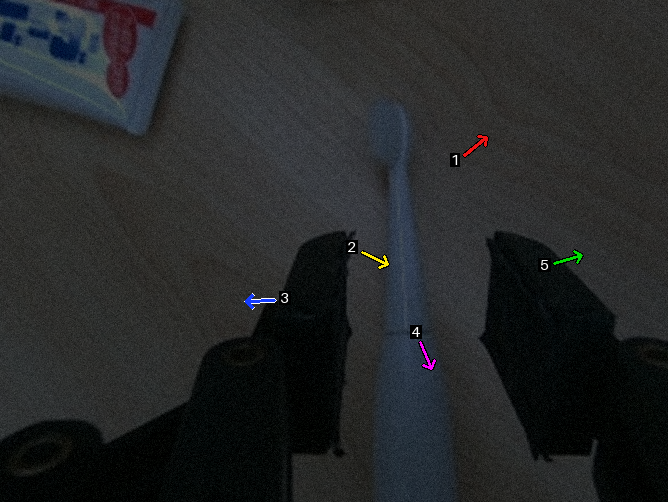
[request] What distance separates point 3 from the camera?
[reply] Somewhere near 182 millimetres.
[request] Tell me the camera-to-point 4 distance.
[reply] Roughly 150 millimetres.
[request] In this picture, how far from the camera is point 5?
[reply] I'd estimate 167 millimetres.
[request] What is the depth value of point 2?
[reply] Point 2 sits about 170 millimetres away.
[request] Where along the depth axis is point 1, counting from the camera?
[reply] That's 182 millimetres.
